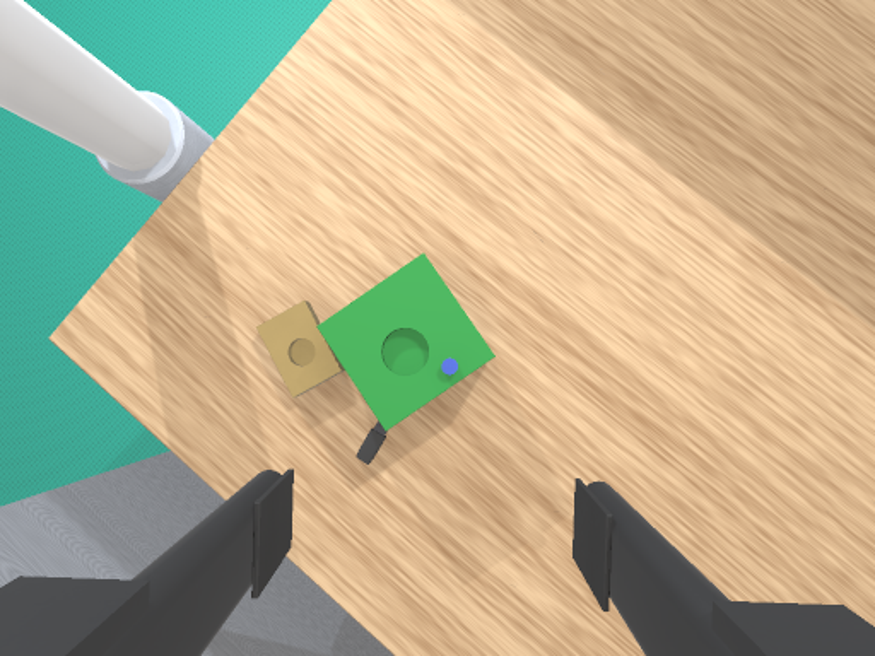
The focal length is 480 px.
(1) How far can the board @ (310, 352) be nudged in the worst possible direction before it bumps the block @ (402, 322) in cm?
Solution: 1
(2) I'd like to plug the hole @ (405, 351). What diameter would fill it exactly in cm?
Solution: 4
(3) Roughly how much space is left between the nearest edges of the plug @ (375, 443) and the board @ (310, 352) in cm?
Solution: 5
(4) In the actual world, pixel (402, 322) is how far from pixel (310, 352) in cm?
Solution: 11
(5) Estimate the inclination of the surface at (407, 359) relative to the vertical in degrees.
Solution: 90
